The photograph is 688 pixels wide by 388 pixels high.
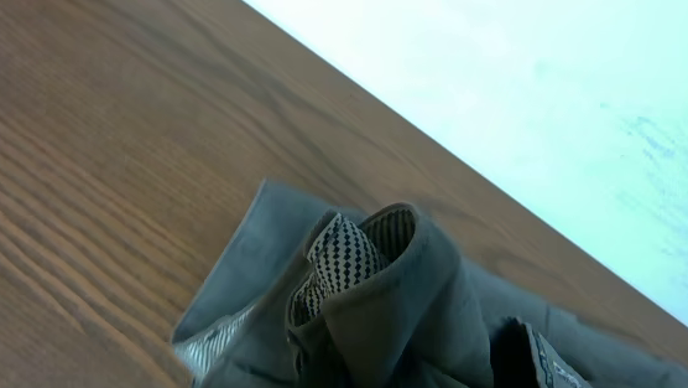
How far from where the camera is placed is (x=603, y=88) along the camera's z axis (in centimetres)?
35.2

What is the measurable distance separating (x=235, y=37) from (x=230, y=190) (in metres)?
0.20

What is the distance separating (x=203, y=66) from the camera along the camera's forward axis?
1.308 ft

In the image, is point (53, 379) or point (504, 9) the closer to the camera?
point (53, 379)

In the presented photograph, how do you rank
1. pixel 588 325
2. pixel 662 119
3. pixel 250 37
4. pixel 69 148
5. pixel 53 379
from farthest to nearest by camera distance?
pixel 250 37 → pixel 588 325 → pixel 662 119 → pixel 69 148 → pixel 53 379

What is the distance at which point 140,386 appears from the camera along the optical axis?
0.781 ft

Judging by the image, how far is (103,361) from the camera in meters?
0.24

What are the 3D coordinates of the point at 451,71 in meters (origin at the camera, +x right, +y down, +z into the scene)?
(0.111, -0.127, 0.412)

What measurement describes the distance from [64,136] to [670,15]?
471 mm

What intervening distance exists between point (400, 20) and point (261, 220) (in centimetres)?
24.5

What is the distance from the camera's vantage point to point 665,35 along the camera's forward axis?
30.9 centimetres

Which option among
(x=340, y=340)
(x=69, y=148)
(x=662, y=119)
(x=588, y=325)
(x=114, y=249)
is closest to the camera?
(x=340, y=340)

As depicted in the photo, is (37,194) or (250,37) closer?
(37,194)

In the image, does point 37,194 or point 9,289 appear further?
point 37,194

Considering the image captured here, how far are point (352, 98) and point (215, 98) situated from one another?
5.90 inches

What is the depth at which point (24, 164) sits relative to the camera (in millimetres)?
285

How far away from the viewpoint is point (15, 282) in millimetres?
245

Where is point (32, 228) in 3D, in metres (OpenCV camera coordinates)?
(-0.197, 0.022, 0.264)

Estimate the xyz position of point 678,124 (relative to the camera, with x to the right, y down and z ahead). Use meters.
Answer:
(0.298, -0.062, 0.339)

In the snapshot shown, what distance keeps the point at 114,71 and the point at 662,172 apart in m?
0.51

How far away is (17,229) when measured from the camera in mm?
260

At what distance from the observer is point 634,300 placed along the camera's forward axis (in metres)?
0.45

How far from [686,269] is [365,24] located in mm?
439
